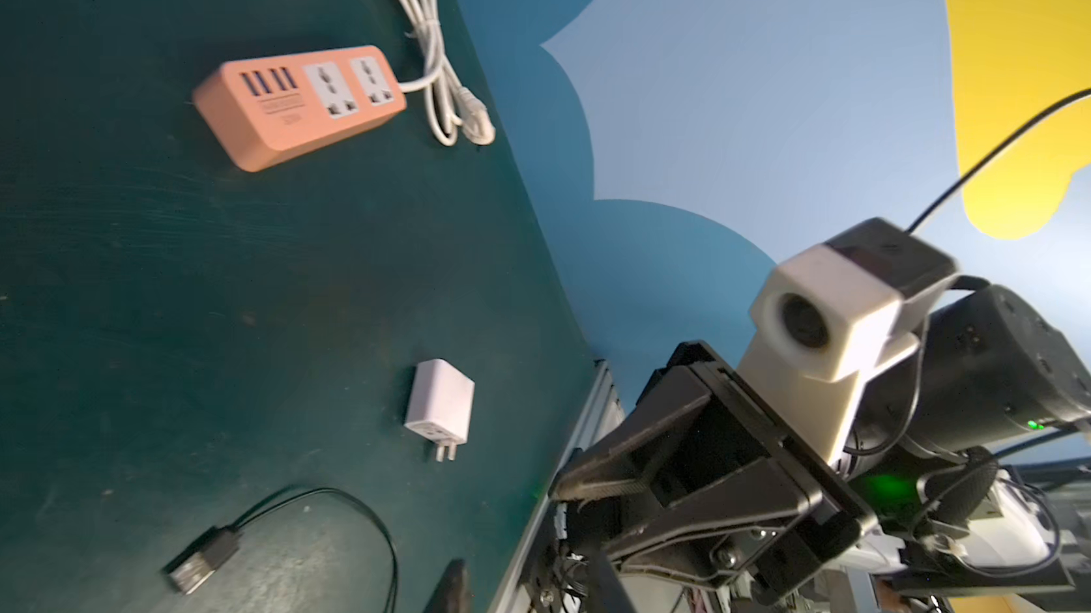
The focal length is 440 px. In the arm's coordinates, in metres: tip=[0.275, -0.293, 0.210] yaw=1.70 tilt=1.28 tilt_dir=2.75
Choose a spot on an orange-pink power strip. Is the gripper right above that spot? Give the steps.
Orange-pink power strip: at (298, 101)
Going straight down, the gripper lands at: (133, 568)
Error right in the picture: about -0.016 m, ignoring height (the point only appears right of the landing spot because of the viewpoint)
Error up in the picture: about 0.238 m
Picture right, in the arm's axes = (cos(yaw), sin(yaw)) = (cos(1.70), sin(1.70)) = (-0.129, 0.992)
Picture up, in the arm's axes = (-sin(yaw), cos(yaw)) = (-0.992, -0.129)
Move = error right * picture right + error up * picture up = -0.016 * (-0.129, 0.992) + 0.238 * (-0.992, -0.129) = (-0.234, -0.047) m
New position = tip + move = (0.275, -0.293) + (-0.234, -0.047) = (0.041, -0.340) m
Distance to move = sqrt((-0.234)^2 + (-0.047)^2) = 0.239 m
Lined up (within 0.02 m)? 0.239 >= 0.02, so no
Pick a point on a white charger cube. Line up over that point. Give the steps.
White charger cube: at (441, 406)
Going straight down, the gripper lands at: (133, 568)
Error right in the picture: about 0.149 m
Error up in the picture: about 0.103 m
Picture right, in the arm's axes = (cos(yaw), sin(yaw)) = (cos(1.70), sin(1.70)) = (-0.129, 0.992)
Picture up, in the arm's axes = (-sin(yaw), cos(yaw)) = (-0.992, -0.129)
Move = error right * picture right + error up * picture up = 0.149 * (-0.129, 0.992) + 0.103 * (-0.992, -0.129) = (-0.121, 0.135) m
New position = tip + move = (0.275, -0.293) + (-0.121, 0.135) = (0.154, -0.158) m
Distance to move = sqrt((-0.121)^2 + 0.135^2) = 0.181 m
Lined up already (within 0.02 m)? 0.181 >= 0.02, so no
